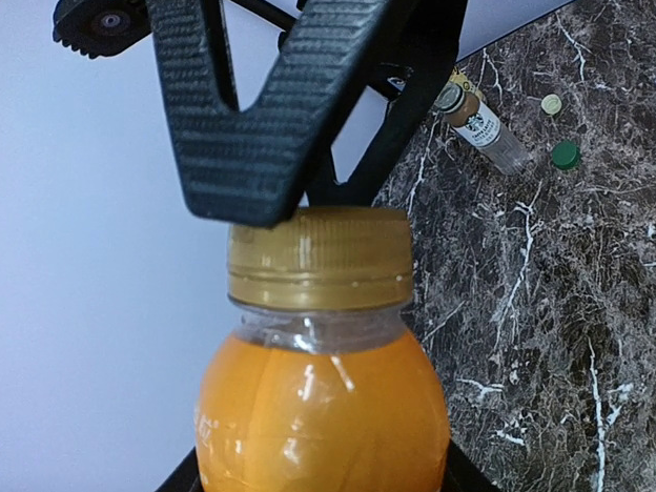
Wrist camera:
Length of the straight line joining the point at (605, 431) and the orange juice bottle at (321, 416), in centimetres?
36.0 centimetres
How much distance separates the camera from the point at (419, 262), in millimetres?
568 millimetres
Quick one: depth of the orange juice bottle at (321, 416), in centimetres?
5.6 centimetres
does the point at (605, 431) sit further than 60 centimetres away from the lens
no
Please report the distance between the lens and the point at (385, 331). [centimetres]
6.7 centimetres
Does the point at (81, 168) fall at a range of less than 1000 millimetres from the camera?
yes
